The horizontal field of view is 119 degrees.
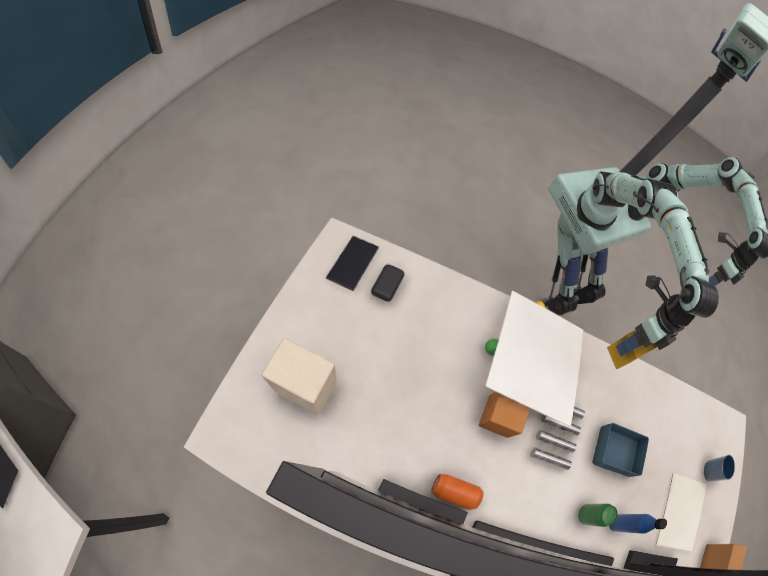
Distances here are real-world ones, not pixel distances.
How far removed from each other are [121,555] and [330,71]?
3.73 metres

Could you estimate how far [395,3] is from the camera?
404.2 cm

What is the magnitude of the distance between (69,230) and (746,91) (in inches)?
282.78

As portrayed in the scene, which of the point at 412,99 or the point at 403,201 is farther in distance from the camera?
the point at 412,99

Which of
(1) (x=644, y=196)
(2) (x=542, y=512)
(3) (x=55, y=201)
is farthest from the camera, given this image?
(3) (x=55, y=201)

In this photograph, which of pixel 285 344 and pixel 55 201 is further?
pixel 55 201

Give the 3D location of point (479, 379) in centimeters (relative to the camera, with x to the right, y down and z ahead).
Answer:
(25.3, 24.2, 93.8)

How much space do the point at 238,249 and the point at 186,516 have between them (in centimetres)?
139.1

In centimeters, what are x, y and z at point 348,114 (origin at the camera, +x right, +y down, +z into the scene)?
(-26.8, -130.8, 257.8)

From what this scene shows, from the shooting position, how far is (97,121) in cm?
198.1

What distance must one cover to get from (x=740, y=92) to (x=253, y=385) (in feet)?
19.45

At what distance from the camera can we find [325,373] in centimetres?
75.1

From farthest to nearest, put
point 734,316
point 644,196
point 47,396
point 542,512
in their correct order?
1. point 734,316
2. point 47,396
3. point 542,512
4. point 644,196

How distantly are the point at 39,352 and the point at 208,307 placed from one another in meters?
1.18

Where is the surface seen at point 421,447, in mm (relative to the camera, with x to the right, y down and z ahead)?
(91, 388, 841)

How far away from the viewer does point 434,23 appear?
374.3 centimetres

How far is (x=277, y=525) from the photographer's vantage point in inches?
51.04

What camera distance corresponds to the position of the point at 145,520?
104.4 centimetres

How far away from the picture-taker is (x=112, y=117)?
209.7cm

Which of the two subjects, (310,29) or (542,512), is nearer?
(542,512)

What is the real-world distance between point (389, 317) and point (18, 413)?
5.489 ft

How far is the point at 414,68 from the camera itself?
3.04m

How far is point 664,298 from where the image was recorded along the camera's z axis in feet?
1.96
